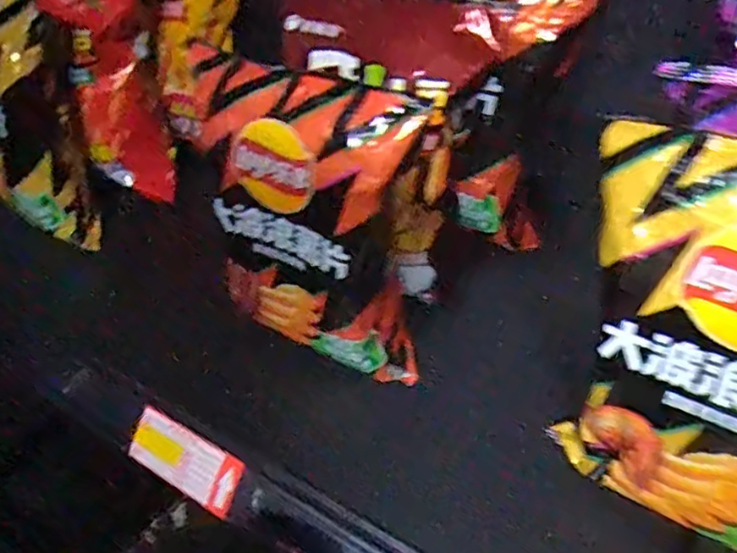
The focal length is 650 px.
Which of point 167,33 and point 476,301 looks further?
point 167,33

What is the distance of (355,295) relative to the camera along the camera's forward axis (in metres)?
0.401

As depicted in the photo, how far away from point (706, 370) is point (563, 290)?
250mm

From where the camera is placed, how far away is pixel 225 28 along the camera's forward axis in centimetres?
60.6

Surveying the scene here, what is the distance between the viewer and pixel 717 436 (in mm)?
300

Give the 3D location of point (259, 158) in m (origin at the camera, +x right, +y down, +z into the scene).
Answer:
(-0.063, -0.068, 0.374)

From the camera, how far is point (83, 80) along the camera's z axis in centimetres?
54.1

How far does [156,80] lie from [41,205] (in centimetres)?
15.7

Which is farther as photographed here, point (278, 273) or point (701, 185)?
point (278, 273)

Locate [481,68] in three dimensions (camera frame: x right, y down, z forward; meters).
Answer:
(0.068, -0.127, 0.394)

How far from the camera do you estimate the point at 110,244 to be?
62.5 cm

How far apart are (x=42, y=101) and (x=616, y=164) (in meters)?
0.455

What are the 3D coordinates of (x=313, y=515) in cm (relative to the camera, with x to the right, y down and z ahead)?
(-4.2, 18.2, 49.1)

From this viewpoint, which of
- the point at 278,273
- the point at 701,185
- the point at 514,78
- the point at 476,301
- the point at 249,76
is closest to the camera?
the point at 701,185

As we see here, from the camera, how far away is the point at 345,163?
0.345 m

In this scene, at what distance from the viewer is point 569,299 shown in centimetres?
54.3

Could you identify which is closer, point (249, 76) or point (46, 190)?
point (249, 76)

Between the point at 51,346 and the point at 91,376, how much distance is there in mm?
48

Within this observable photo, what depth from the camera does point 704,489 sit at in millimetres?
316

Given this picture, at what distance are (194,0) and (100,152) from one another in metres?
0.159

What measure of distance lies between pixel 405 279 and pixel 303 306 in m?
0.078

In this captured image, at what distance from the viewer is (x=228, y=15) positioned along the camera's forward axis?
604 mm

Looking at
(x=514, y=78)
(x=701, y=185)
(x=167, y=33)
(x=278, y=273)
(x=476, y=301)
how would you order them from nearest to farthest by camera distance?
(x=701, y=185) → (x=278, y=273) → (x=514, y=78) → (x=476, y=301) → (x=167, y=33)
